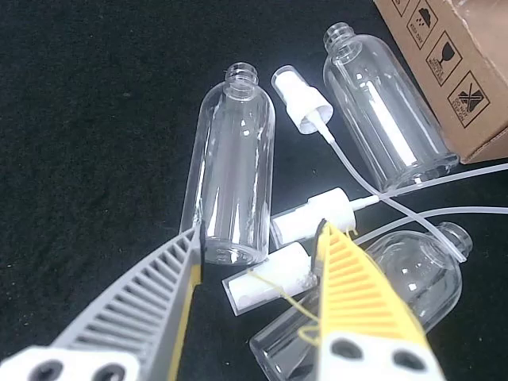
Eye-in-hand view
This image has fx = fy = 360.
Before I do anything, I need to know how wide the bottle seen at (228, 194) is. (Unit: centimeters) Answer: 4.4 centimeters
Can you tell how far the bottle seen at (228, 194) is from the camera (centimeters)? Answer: 17.6 centimeters
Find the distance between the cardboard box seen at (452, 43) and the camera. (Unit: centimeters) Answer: 21.1 centimeters
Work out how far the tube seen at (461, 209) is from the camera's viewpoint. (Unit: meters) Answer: 0.210 meters
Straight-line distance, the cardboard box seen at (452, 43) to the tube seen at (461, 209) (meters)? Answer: 0.097 meters
